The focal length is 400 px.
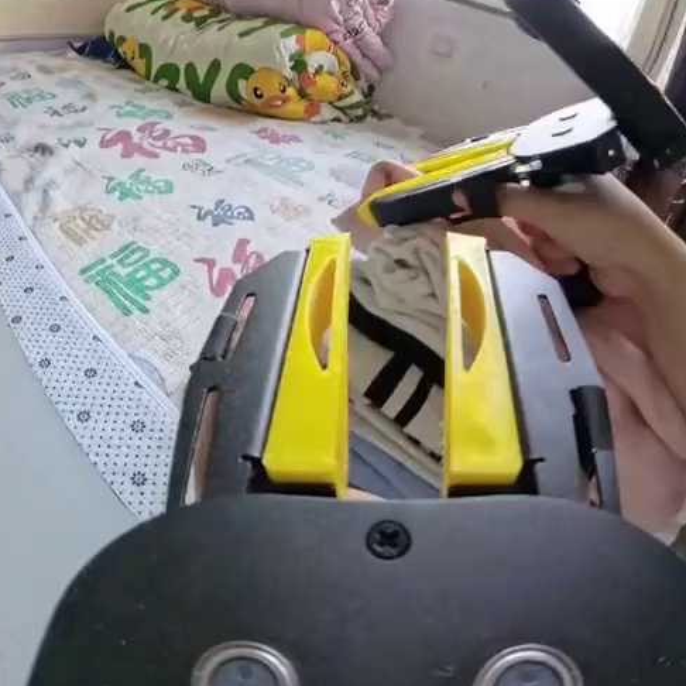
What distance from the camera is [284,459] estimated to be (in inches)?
2.84

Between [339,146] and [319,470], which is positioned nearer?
[319,470]

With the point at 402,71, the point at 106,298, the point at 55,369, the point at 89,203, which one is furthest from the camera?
the point at 402,71

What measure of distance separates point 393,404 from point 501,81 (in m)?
1.54

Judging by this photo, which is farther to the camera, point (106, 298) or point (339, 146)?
point (339, 146)

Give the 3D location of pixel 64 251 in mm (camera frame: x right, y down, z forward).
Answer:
(-384, -97, 466)

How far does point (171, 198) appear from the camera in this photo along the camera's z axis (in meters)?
0.63

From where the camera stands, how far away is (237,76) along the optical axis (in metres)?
1.02

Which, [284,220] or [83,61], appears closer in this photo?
[284,220]

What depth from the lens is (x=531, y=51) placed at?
1135 millimetres

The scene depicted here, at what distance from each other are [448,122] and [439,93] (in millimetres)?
130

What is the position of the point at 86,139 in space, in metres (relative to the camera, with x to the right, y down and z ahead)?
(-0.591, -0.402, 0.708)

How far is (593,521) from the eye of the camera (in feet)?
0.17

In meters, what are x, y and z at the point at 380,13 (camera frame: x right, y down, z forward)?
(0.113, -1.268, 1.182)

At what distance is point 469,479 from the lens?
2.67 inches

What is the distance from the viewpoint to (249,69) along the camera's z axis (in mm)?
1000

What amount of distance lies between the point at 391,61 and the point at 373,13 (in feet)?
0.89

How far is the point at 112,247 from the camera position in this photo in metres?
0.50

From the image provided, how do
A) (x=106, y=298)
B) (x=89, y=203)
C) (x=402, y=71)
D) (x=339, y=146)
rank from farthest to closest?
(x=402, y=71) → (x=339, y=146) → (x=89, y=203) → (x=106, y=298)

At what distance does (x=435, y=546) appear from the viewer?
5.4cm

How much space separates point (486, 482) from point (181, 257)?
0.55 m

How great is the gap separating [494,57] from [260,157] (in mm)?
1123

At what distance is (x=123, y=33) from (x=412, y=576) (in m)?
1.88
